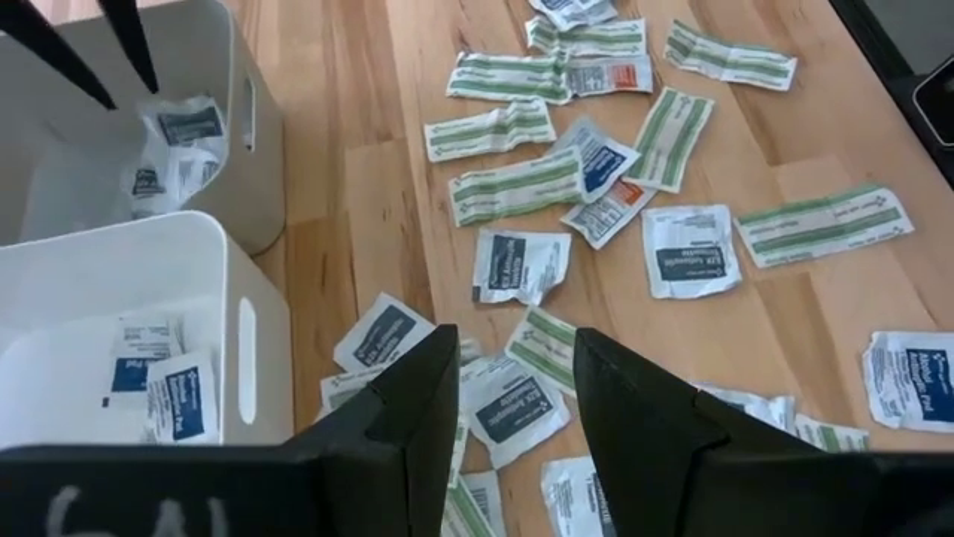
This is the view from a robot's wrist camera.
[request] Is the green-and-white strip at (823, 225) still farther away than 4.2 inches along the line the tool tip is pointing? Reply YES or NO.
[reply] YES
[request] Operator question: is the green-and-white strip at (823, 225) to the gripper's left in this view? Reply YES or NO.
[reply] NO
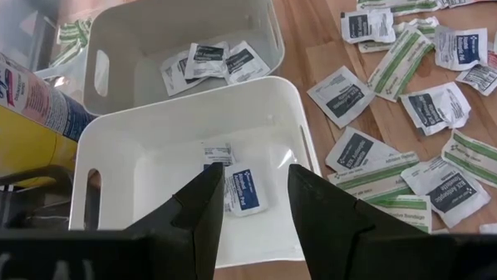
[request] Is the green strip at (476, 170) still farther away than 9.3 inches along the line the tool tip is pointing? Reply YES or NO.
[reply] NO
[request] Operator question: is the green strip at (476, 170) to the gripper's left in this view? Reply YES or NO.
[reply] NO
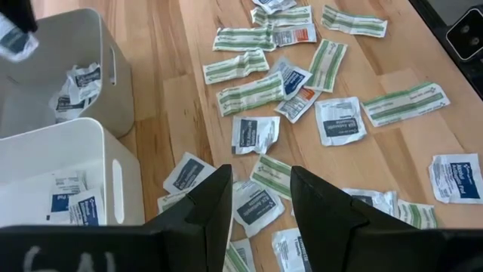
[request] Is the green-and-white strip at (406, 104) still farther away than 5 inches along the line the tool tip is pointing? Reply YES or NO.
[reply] YES
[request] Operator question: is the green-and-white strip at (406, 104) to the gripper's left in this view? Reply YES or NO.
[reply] NO
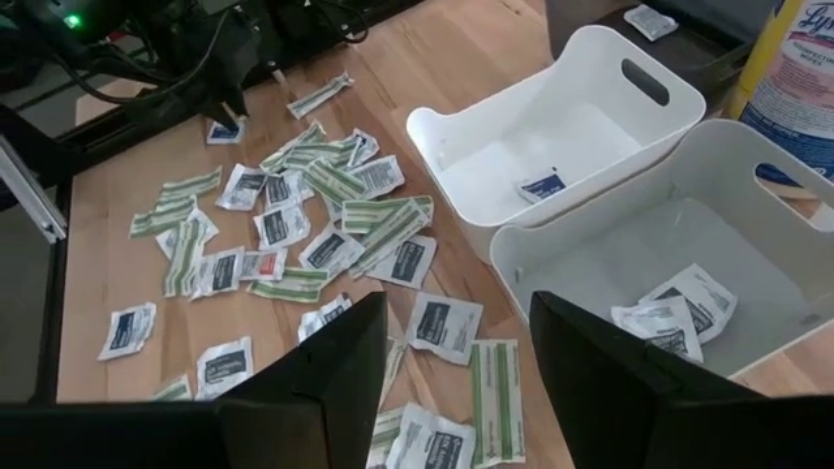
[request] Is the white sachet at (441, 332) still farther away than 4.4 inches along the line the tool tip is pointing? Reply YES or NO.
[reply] YES
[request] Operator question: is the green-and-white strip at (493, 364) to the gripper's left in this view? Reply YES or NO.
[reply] NO
